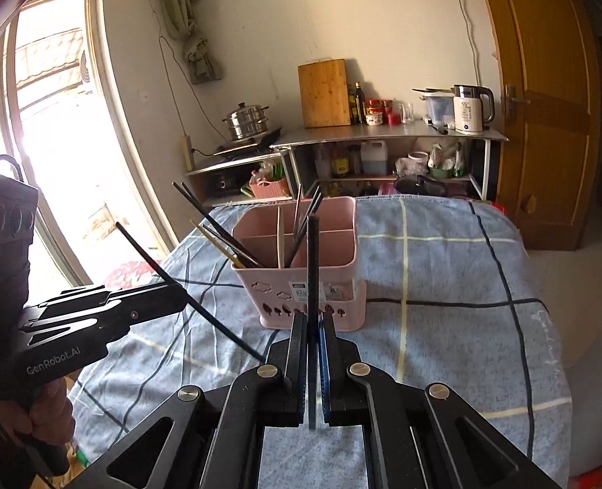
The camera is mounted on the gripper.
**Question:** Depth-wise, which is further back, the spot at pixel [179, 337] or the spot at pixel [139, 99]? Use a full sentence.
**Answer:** In this photo, of the spot at pixel [179, 337] and the spot at pixel [139, 99], the more distant one is the spot at pixel [139, 99].

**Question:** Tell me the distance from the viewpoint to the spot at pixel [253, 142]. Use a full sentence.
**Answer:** From the viewpoint of this photo, the spot at pixel [253, 142] is 1.32 m away.

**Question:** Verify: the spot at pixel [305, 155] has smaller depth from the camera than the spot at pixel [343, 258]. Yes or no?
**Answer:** No

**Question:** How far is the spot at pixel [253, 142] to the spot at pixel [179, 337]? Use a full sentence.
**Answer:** The distance of the spot at pixel [253, 142] from the spot at pixel [179, 337] is about 1.20 m.

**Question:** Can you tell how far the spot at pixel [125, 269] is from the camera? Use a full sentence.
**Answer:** Looking through the camera, the spot at pixel [125, 269] is about 2.10 m away.

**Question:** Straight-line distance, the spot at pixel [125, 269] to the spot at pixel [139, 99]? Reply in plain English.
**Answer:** Straight-line distance, the spot at pixel [125, 269] to the spot at pixel [139, 99]: 1.68 m.

